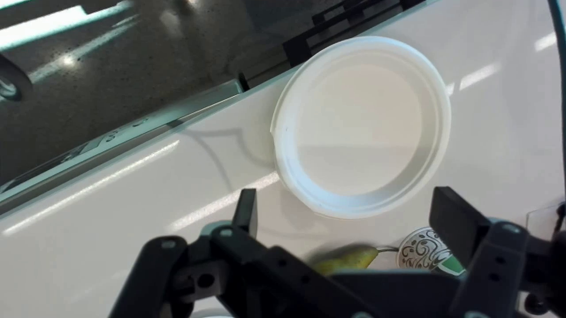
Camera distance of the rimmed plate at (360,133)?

40.1 centimeters

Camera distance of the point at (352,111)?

39.0 centimeters

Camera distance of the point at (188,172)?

39.0 centimeters

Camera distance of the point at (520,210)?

47.4 centimeters

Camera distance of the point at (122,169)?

37.8 centimeters

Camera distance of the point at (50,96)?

110.5 centimeters

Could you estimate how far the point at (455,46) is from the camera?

38.1 centimeters

